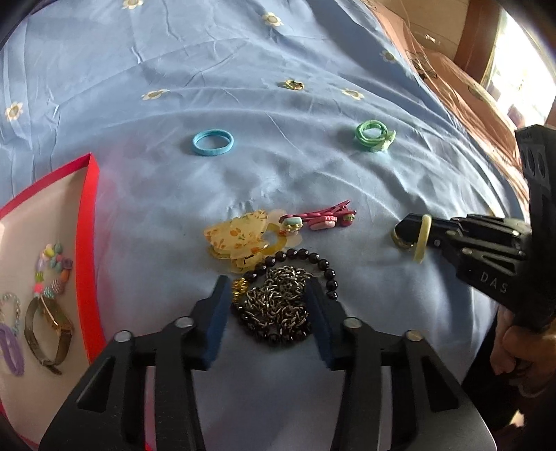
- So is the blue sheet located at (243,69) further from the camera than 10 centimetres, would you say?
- yes
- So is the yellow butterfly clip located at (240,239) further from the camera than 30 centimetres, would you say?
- no
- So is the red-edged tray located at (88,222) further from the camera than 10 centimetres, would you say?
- yes
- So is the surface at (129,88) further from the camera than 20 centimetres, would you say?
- yes
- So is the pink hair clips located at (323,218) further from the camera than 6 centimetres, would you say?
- yes
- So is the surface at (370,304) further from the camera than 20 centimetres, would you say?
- no
